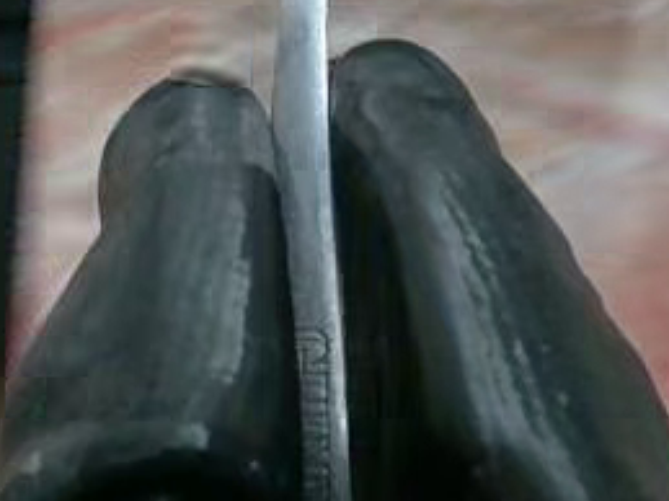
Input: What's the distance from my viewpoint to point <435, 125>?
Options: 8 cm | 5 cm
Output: 8 cm
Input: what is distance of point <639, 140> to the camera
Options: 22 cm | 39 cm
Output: 39 cm
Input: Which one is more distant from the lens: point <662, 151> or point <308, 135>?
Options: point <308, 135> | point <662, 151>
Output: point <662, 151>
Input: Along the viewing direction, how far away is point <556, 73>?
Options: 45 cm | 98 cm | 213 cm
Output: 45 cm
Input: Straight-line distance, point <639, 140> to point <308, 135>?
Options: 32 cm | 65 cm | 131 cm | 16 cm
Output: 32 cm
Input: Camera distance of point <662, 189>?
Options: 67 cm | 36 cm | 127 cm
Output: 36 cm
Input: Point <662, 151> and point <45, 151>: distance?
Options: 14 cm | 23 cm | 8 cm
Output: 23 cm
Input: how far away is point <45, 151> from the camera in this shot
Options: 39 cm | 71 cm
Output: 39 cm
